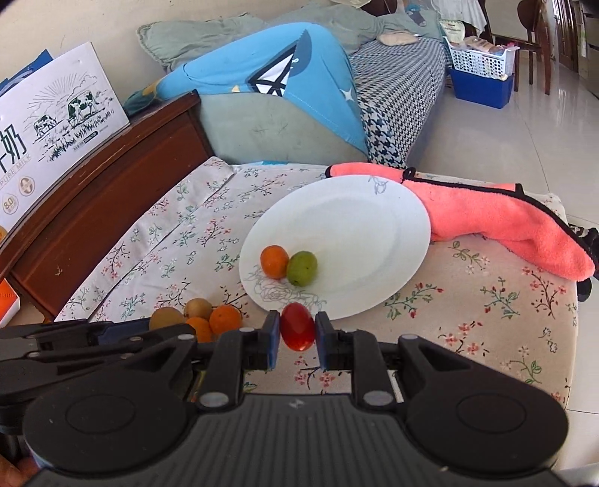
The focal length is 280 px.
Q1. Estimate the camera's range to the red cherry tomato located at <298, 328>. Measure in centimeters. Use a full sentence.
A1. The distance from the camera to the red cherry tomato located at <298, 328> is 13 cm.

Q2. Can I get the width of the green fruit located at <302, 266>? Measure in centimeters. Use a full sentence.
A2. For the green fruit located at <302, 266>, the width is 3 cm.

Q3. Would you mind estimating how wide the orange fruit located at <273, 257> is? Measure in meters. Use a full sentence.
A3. Side to side, the width of the orange fruit located at <273, 257> is about 0.03 m.

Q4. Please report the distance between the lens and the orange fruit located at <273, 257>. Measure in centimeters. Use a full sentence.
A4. The orange fruit located at <273, 257> lies at roughly 27 cm from the camera.

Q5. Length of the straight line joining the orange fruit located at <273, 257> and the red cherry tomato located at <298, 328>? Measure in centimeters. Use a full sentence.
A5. The orange fruit located at <273, 257> and the red cherry tomato located at <298, 328> sit about 14 cm from each other.

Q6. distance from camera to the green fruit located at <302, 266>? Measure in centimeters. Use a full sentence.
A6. The estimated depth of the green fruit located at <302, 266> from the camera is 26 cm.

